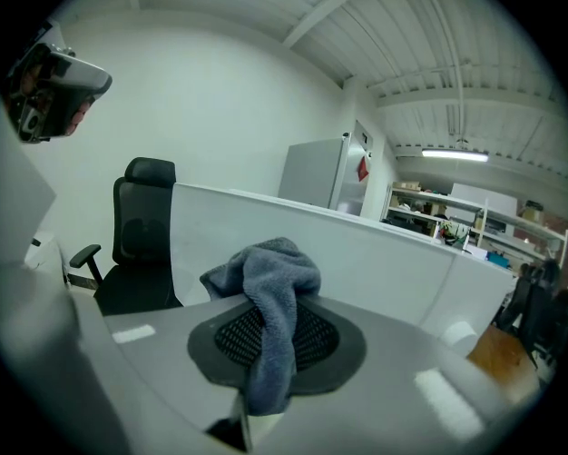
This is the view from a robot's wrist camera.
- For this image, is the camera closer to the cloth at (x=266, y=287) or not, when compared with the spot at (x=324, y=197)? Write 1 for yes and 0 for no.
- 1
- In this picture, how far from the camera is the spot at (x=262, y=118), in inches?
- The depth is 37.9 in.
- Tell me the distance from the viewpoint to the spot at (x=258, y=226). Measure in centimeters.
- The depth is 12.6 cm.
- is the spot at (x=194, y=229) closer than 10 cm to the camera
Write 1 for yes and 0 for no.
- 0
